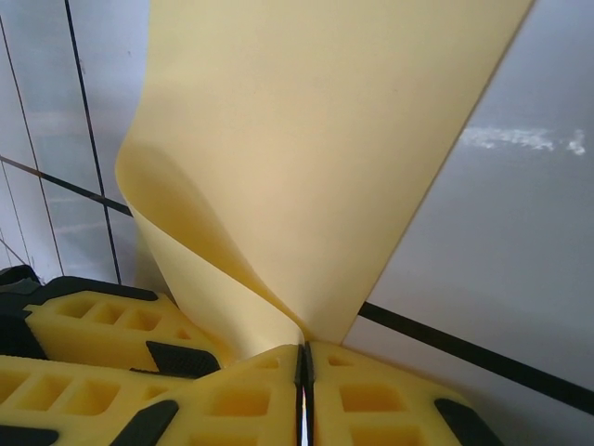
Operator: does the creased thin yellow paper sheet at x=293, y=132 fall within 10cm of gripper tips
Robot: Yes
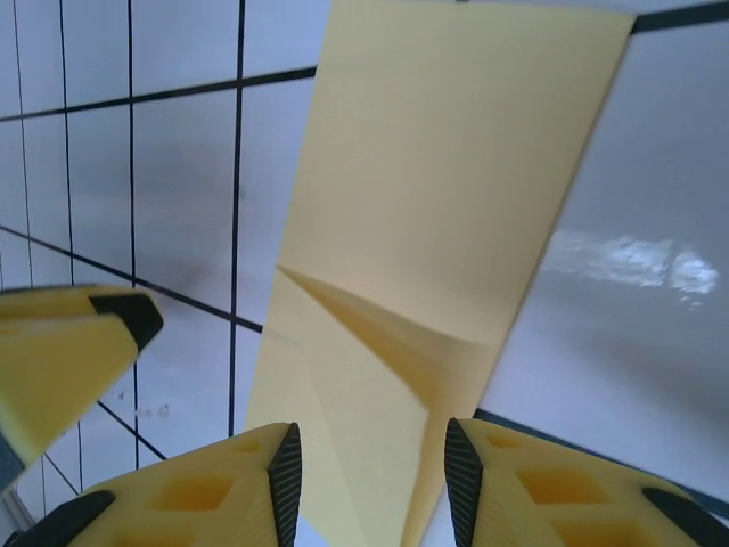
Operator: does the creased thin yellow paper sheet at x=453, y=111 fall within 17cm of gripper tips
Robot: Yes
